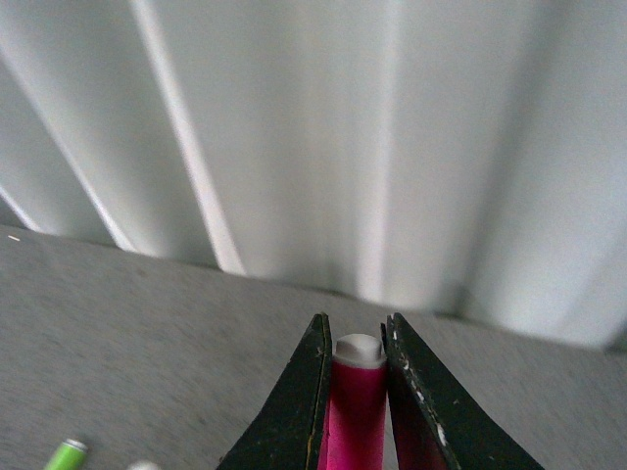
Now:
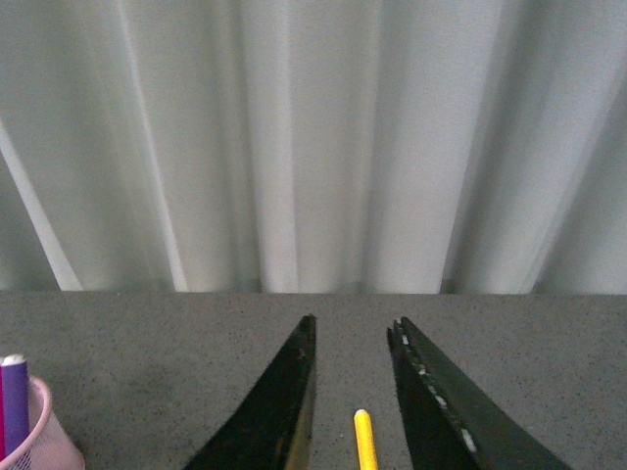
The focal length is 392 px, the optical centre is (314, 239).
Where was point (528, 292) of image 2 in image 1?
out of view
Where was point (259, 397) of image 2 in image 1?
on the gripper
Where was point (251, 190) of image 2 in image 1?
[518, 122]
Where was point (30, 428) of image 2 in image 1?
out of view
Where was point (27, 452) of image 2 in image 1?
out of view
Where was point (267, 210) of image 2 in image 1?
[556, 167]
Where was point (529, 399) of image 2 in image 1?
out of view
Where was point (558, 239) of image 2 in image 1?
out of view
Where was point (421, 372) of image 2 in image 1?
on the gripper
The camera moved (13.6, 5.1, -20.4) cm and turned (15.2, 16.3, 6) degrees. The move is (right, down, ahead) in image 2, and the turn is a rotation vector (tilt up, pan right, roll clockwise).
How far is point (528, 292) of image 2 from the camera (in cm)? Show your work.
In image 1: out of view, so can't triangulate
Estimated depth ≈ 56.4 cm
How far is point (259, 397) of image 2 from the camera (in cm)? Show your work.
In image 1: it moves with the camera, so can't triangulate
Estimated depth ≈ 6.9 cm
